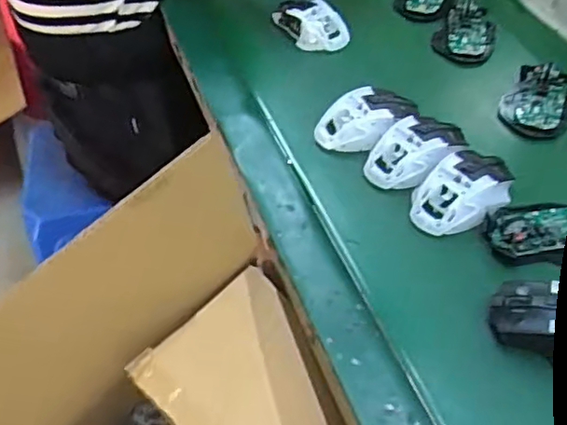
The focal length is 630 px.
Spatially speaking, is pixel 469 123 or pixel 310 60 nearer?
pixel 469 123

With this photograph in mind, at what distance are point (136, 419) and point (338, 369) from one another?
306 millimetres

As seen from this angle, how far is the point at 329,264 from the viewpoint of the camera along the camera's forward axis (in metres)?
0.576

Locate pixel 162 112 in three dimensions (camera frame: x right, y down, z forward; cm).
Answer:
(-17.3, -14.3, 90.1)

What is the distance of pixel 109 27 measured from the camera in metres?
0.857

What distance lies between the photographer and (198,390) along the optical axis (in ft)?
1.703

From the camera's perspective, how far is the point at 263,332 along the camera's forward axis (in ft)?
1.850

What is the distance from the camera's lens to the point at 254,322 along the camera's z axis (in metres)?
0.570

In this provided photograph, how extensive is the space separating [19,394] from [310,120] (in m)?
0.441

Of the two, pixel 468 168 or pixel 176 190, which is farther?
pixel 468 168

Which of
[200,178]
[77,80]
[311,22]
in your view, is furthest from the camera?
[77,80]

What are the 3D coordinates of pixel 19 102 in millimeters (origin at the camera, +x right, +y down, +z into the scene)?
(-677, -283, 1605)

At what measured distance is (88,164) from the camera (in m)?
1.000

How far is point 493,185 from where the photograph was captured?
1.954 ft

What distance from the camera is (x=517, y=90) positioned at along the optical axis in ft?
2.346

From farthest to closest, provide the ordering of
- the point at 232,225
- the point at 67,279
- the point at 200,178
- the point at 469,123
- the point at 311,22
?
1. the point at 311,22
2. the point at 469,123
3. the point at 232,225
4. the point at 200,178
5. the point at 67,279

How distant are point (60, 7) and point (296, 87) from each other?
34.2 centimetres

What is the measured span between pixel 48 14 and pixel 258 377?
0.589 meters

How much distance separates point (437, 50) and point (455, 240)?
295 mm

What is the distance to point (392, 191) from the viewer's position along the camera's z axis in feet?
2.069

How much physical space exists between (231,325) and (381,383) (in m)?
0.142

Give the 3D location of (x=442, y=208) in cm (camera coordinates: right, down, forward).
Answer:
(14.8, -0.4, 59.4)

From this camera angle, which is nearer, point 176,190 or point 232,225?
point 176,190
